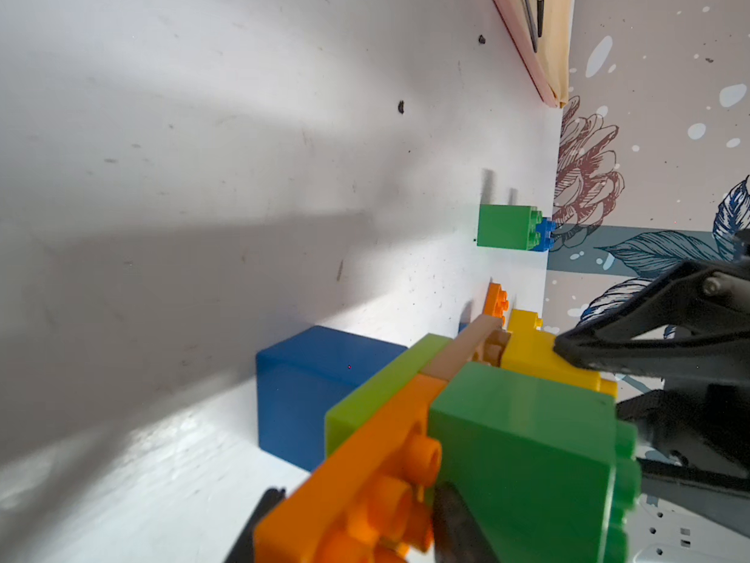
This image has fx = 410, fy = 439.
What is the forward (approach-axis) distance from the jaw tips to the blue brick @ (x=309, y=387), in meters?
Approximately 0.033 meters.
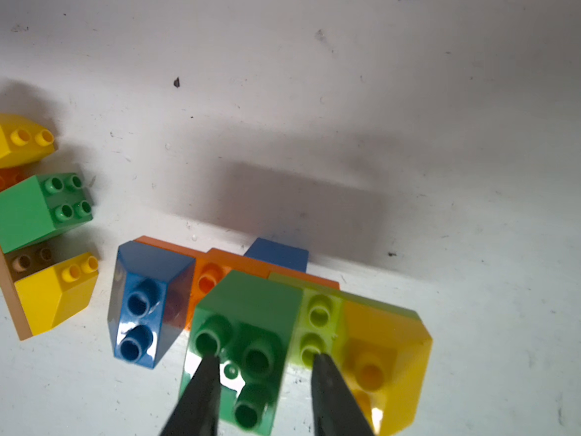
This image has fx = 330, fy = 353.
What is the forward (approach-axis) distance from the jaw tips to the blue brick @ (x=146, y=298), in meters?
Approximately 0.025 meters.
